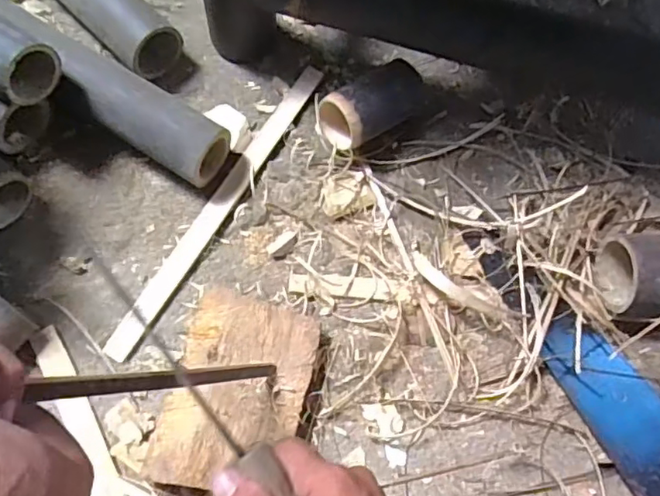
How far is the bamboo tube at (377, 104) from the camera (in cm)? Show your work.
Endpoints: (321, 132), (421, 77)
Real size ≈ 12.0 cm
Size in pixels = sqrt((421 - 321)^2 + (132 - 77)^2) = 114 px
Focal length ≈ 580 px
Distance = focal length * real size / size in pixels = 580 * 12.0 / 114 = 61.1 cm
